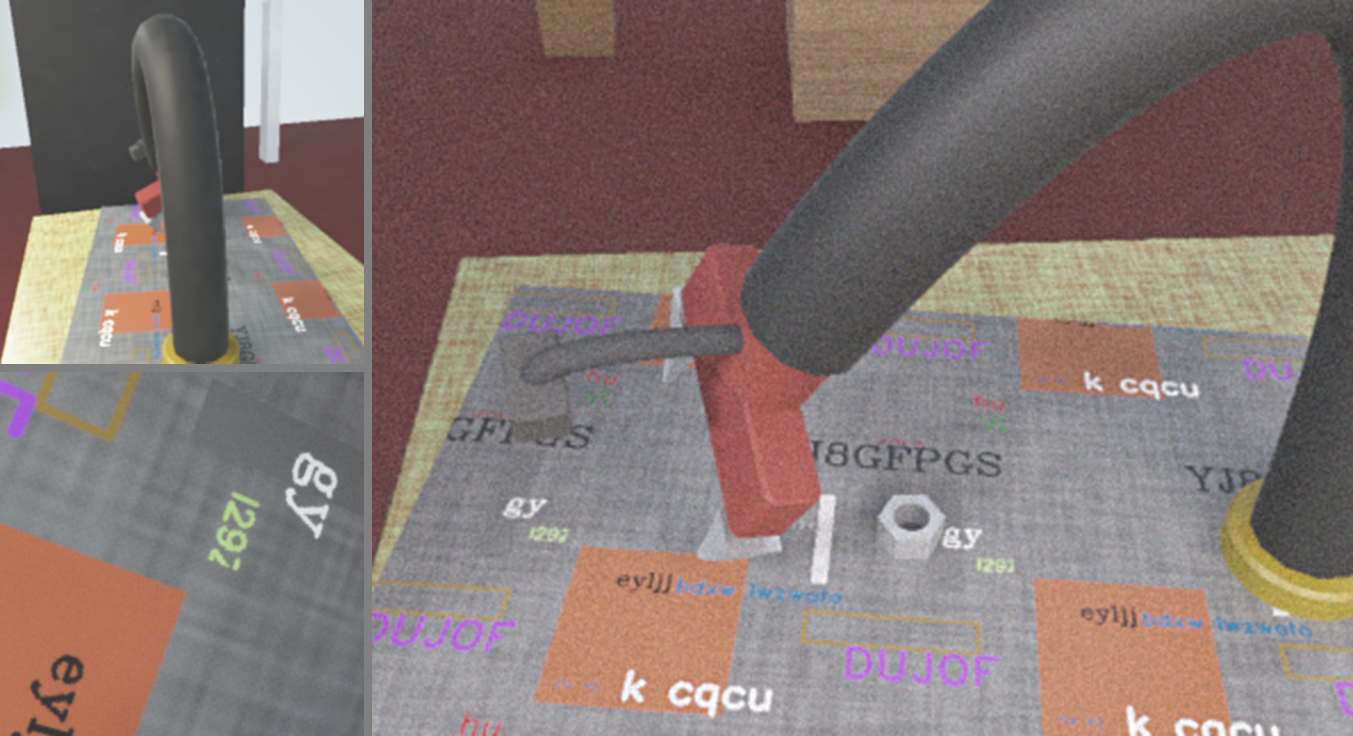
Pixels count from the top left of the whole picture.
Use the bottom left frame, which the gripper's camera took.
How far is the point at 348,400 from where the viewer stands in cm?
15.8

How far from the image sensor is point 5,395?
0.138m

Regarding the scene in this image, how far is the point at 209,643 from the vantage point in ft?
0.480

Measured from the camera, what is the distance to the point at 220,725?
146mm

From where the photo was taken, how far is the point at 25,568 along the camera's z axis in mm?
137

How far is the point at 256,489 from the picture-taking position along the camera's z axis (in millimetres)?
151

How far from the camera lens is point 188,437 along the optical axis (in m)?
0.147

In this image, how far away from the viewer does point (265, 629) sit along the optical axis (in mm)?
150
